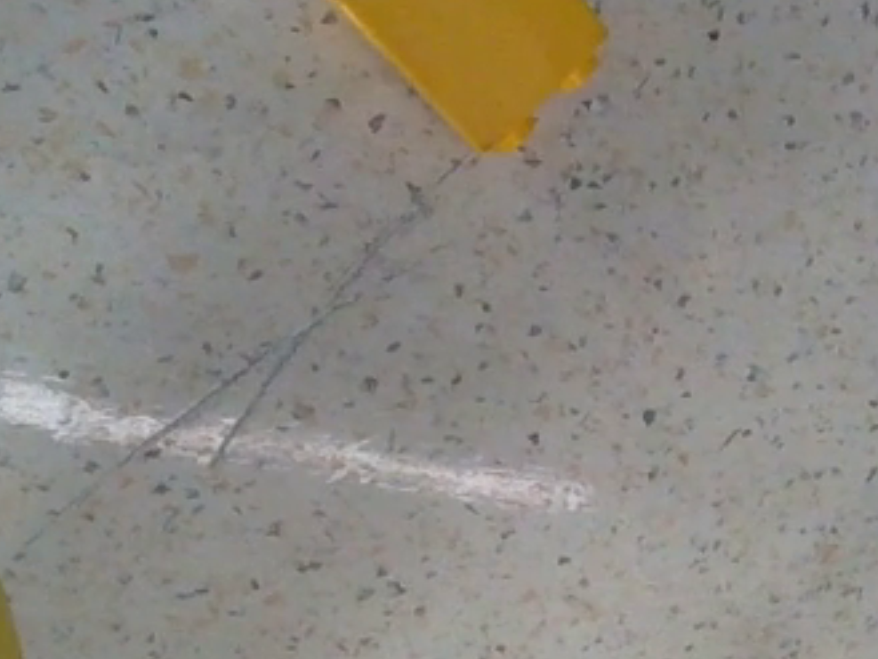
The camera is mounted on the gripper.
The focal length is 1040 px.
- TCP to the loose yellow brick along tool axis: 0.104 metres
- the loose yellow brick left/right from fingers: 0.004 metres to the left
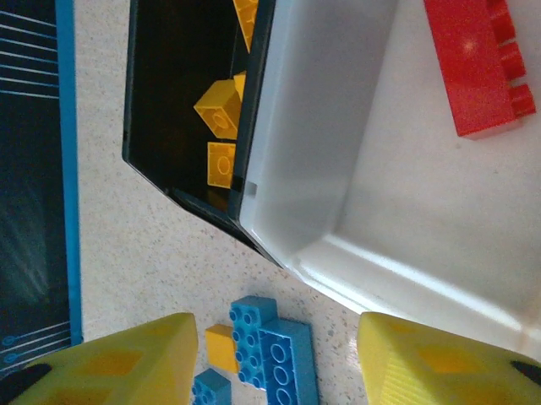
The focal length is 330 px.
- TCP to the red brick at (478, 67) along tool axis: 0.081 metres
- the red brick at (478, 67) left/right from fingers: 0.085 metres to the right
